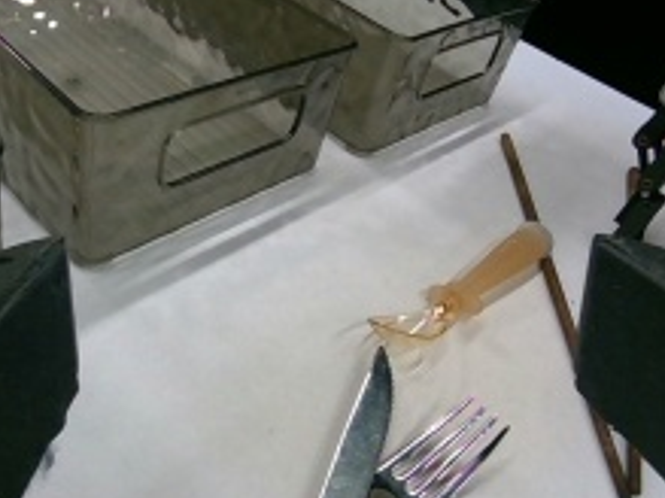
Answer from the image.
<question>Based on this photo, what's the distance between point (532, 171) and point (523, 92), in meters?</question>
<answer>Approximately 0.112 m.</answer>
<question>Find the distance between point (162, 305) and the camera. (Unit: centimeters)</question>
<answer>The camera is 26.7 cm from point (162, 305).</answer>
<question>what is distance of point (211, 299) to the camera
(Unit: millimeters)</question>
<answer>Somewhere near 276 mm.</answer>
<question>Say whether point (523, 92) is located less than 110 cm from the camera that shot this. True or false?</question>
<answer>True</answer>
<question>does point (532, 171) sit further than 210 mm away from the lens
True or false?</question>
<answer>True</answer>
